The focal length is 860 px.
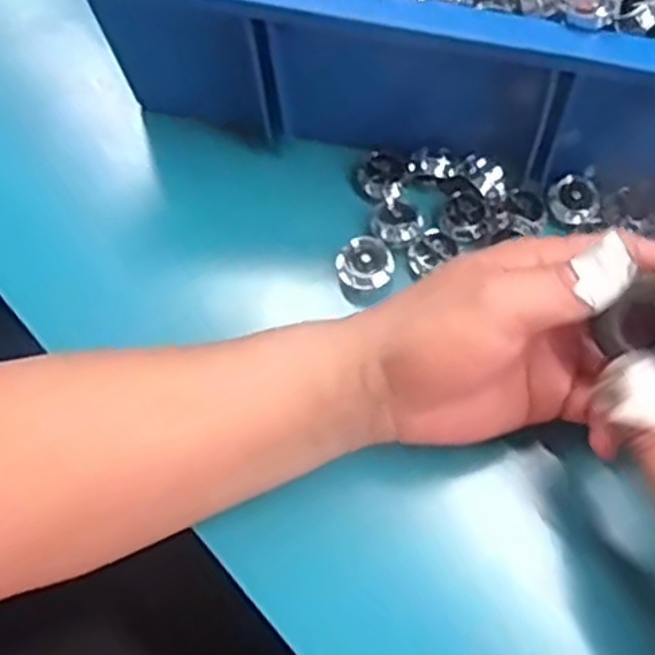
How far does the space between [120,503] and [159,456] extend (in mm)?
21

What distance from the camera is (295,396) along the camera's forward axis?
32.3 centimetres

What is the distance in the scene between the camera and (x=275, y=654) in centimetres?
57.3

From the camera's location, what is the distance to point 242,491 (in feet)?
1.139

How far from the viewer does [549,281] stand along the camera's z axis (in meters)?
0.300

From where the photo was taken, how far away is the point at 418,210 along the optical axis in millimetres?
411

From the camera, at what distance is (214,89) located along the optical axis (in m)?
0.409

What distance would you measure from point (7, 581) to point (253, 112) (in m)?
0.227

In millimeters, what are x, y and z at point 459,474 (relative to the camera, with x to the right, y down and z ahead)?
(60, 64, 381)

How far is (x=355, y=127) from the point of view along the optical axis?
43.1 cm

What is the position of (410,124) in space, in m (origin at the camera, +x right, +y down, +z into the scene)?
(0.044, -0.105, 0.433)

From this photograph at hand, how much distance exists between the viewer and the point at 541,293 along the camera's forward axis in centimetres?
29.8

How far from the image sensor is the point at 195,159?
0.478m

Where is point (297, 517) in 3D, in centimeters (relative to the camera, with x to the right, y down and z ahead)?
(-1.0, 8.1, 38.2)
